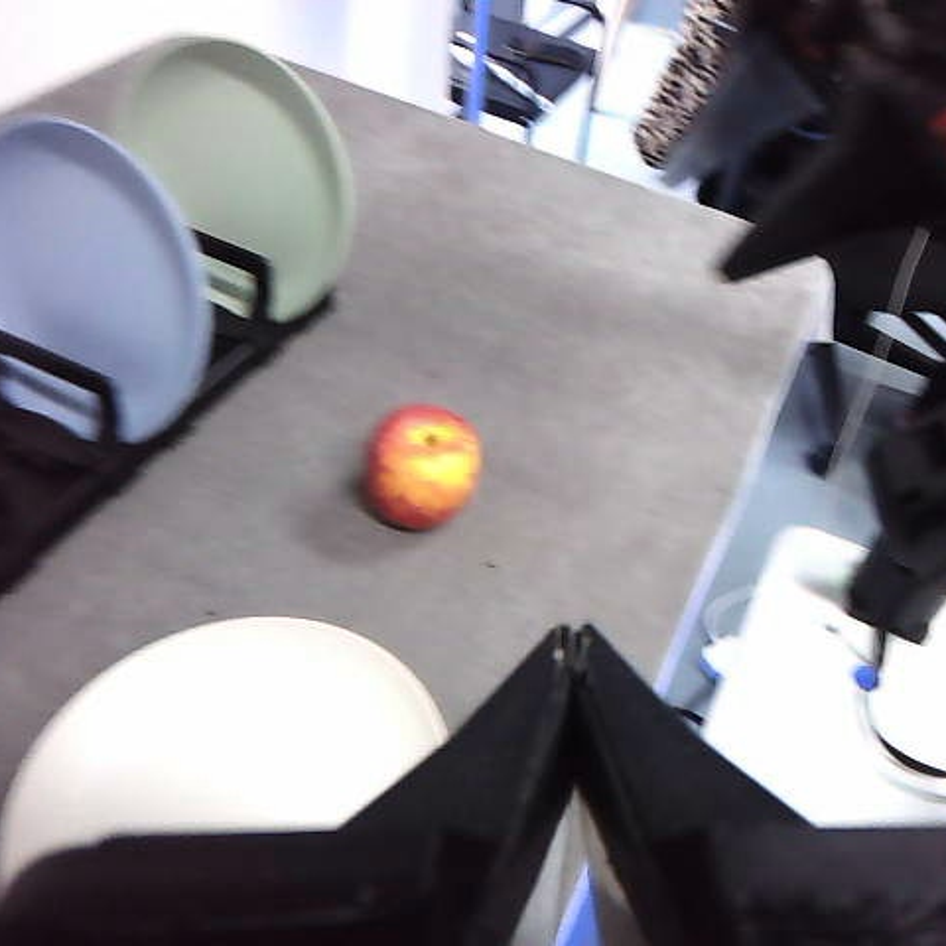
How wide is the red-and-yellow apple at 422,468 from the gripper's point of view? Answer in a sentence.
The physical width of the red-and-yellow apple at 422,468 comes out to 7.2 centimeters.
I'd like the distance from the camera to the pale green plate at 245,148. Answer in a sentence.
The distance between the lens and the pale green plate at 245,148 is 65.2 centimeters.
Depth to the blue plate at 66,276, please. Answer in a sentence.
In camera coordinates, the blue plate at 66,276 has a depth of 56.7 centimeters.
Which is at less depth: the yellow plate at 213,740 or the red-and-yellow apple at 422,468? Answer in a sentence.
Depth-wise, of the yellow plate at 213,740 and the red-and-yellow apple at 422,468, the nearer is the yellow plate.
